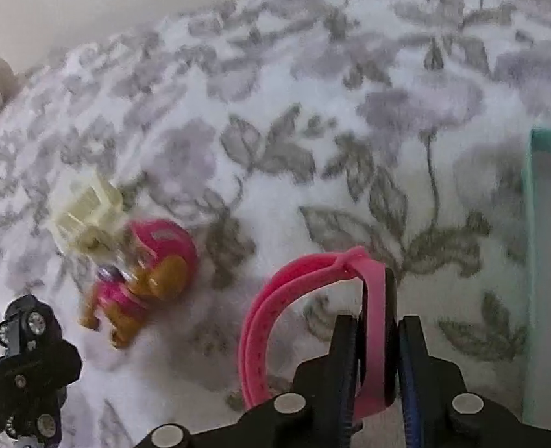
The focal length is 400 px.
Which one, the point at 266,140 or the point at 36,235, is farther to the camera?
the point at 36,235

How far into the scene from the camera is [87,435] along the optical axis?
192 millimetres

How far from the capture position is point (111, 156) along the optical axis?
30.4 centimetres

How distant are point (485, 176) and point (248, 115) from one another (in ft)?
0.509

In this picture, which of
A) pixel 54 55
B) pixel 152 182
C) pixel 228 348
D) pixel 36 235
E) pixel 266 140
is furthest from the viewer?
pixel 54 55

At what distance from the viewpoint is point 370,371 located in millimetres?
101

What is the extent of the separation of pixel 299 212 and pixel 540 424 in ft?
0.492

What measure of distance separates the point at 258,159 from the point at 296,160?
25 millimetres

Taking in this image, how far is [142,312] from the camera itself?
0.203 meters

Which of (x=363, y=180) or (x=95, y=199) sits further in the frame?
(x=95, y=199)

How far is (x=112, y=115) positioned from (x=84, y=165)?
56 mm

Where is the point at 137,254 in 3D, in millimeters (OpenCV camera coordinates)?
(-71, 15, 194)

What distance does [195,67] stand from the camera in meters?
0.321

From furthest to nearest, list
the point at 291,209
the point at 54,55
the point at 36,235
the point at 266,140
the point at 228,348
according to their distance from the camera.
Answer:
the point at 54,55 > the point at 36,235 > the point at 266,140 > the point at 291,209 > the point at 228,348

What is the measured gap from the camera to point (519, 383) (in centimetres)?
12.6

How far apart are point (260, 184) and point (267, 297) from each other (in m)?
0.099

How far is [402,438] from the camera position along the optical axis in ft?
0.445

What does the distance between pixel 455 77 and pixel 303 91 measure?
0.318ft

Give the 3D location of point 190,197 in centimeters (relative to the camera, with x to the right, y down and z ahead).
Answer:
(-5.3, -1.6, 24.2)

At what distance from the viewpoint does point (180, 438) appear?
6.9 centimetres

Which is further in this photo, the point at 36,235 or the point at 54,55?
the point at 54,55

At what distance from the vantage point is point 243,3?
1.169ft

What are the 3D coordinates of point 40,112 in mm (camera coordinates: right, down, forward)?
(-309, -135, 434)
